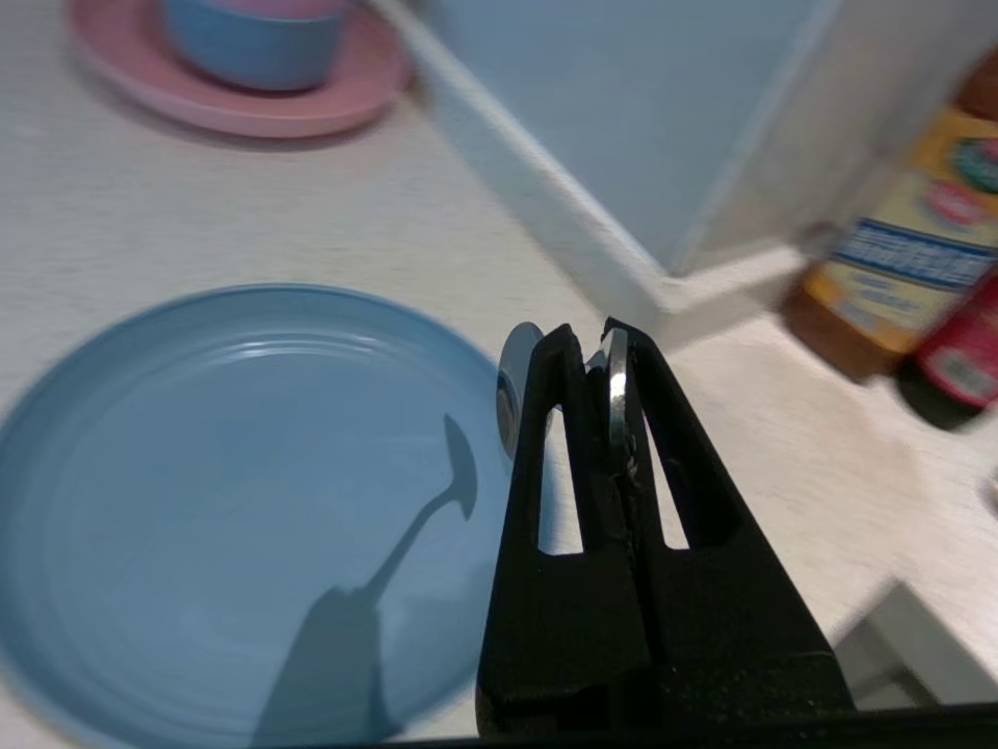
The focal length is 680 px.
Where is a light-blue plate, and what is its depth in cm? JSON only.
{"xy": [200, 499], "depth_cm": 26.0}
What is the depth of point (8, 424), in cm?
23.0
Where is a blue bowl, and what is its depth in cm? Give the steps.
Pixel: (253, 43)
Endpoints: (174, 46), (339, 46)
Apparent size = 339 − 174 = 165 px
Real size ≈ 9.9 cm
Depth = focal length × real size ÷ apparent size = 680 × 9.9 ÷ 165 = 40.8 cm
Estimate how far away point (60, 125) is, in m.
0.378
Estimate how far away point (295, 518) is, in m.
0.268
